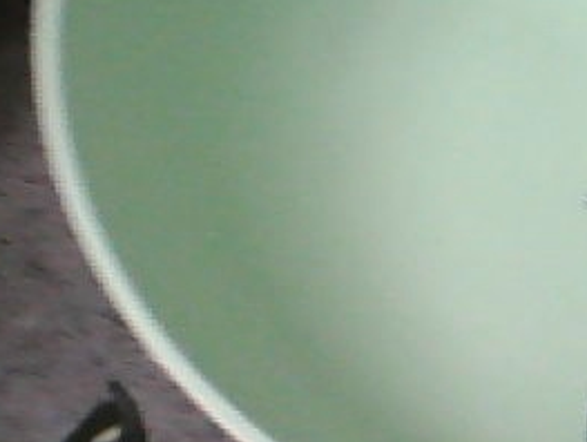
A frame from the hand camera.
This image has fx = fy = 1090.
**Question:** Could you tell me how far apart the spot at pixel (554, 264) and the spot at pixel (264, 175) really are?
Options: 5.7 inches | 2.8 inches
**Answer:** 2.8 inches

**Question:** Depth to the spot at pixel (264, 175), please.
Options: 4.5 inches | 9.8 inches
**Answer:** 9.8 inches

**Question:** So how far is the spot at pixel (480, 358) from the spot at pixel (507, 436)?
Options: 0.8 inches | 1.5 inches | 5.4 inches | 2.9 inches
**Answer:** 0.8 inches

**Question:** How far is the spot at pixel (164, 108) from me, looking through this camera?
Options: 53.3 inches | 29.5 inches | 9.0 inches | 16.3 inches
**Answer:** 9.0 inches

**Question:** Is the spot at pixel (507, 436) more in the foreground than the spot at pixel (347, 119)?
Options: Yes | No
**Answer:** Yes

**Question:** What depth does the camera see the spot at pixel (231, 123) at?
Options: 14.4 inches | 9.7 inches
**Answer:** 9.7 inches

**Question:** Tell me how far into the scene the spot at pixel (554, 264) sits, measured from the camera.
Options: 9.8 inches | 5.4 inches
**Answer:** 9.8 inches

